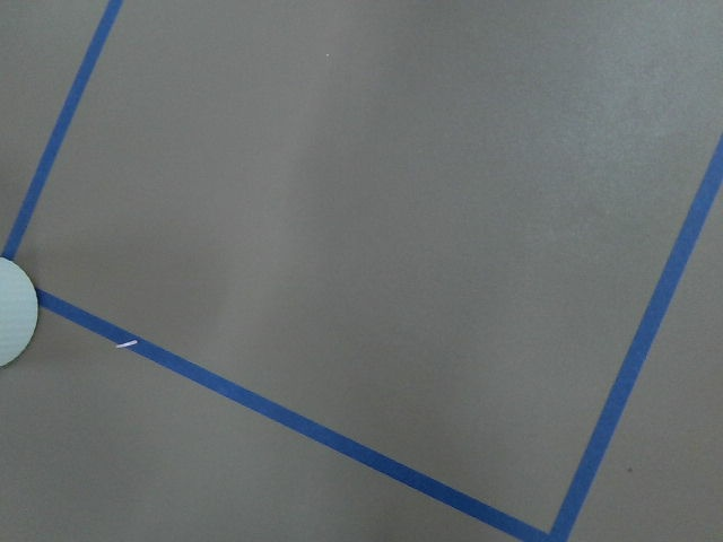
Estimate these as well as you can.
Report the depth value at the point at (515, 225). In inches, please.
12.2
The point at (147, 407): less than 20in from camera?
yes
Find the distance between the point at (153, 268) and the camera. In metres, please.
0.342
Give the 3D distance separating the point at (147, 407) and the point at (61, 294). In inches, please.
3.8
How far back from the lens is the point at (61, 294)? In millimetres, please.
350
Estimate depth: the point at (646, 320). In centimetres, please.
29.4
